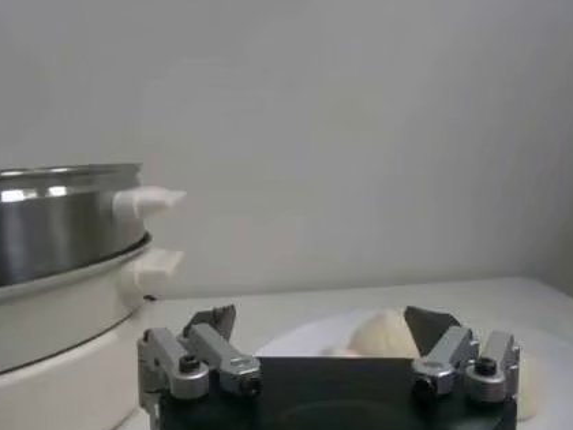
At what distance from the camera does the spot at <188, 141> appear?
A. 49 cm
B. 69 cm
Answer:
B. 69 cm
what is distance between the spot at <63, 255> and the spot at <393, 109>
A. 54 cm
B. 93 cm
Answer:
A. 54 cm
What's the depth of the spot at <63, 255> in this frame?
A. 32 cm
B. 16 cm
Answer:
A. 32 cm
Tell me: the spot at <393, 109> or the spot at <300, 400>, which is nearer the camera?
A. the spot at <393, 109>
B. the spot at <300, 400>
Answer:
B. the spot at <300, 400>
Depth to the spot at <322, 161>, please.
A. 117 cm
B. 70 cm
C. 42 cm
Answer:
B. 70 cm
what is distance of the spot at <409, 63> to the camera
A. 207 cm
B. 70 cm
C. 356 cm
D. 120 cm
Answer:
B. 70 cm
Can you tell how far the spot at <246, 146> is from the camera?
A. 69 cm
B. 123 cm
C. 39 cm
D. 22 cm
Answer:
A. 69 cm
